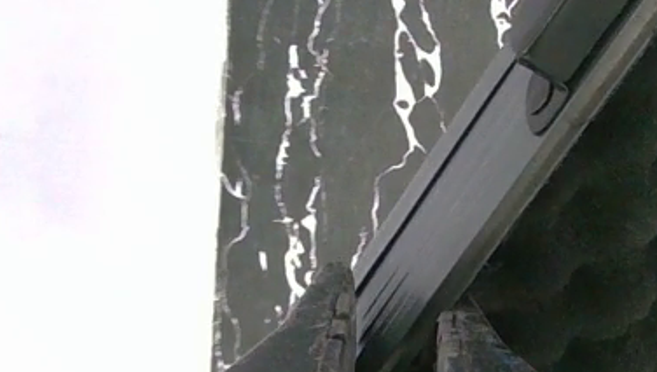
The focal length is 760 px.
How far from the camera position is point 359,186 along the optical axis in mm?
377

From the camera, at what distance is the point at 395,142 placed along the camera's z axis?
0.363 m

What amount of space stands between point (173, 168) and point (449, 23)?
7.50 inches

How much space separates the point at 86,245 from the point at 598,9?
13.91 inches

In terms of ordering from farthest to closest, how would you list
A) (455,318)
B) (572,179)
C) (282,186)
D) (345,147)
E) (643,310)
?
(282,186) > (345,147) > (643,310) > (572,179) > (455,318)

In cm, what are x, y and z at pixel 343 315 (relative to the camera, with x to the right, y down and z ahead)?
(0.3, 2.0, 11.5)

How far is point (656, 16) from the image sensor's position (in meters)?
0.104

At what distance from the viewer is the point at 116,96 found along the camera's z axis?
41.4 cm

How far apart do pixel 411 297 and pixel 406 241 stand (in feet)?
0.052

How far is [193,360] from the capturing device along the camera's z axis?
1.517ft

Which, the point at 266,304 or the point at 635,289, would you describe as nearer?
the point at 635,289

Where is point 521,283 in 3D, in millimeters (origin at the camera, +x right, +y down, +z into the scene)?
(37, 19, 143)

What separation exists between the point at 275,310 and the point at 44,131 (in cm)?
14.7

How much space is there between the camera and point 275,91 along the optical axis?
1.335 feet

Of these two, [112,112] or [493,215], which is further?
[112,112]

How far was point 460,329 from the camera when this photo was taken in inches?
4.20

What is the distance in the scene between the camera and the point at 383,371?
130 mm

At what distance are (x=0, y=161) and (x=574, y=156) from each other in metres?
0.312

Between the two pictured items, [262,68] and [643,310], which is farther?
[262,68]

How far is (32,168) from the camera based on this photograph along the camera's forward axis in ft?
1.262

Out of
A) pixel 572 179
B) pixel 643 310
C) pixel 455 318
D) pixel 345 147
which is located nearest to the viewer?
pixel 455 318

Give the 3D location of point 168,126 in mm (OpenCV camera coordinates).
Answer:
(-89, -34, 442)

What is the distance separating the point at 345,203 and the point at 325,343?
0.282 m
